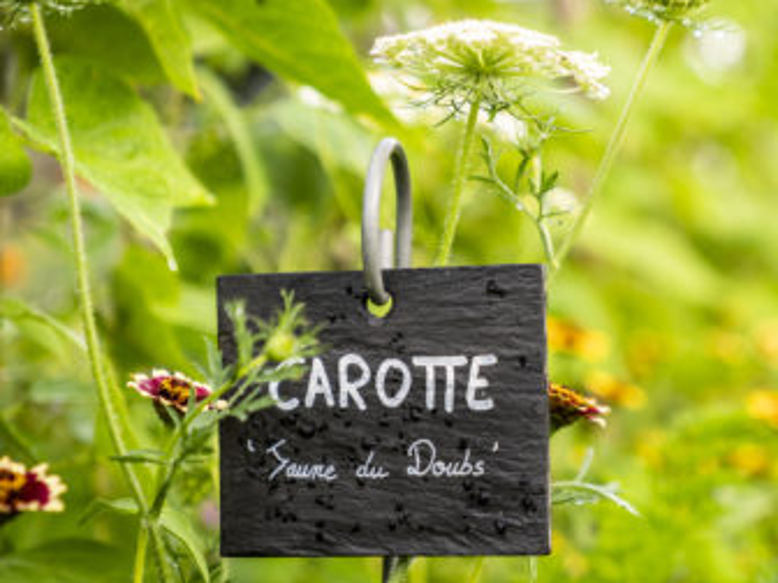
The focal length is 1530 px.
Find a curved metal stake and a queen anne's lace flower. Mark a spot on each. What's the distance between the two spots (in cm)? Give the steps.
Curved metal stake: at (371, 218), depth ≈ 49.7 cm
Queen anne's lace flower: at (487, 65), depth ≈ 49.8 cm
Difference in the image plane ≈ 6.2 cm
Depth difference = 49.8 - 49.7 = 0.1 cm
Total distance = √(difference in the image plane² + depth difference²) = √(6.2² + 0.1²) = 6.2 cm
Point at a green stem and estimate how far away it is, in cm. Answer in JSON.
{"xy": [614, 139], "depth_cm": 51.8}
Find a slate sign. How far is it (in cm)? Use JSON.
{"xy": [397, 419], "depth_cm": 50.4}
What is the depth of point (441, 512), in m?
0.497
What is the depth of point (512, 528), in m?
0.493
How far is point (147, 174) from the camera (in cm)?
58.9
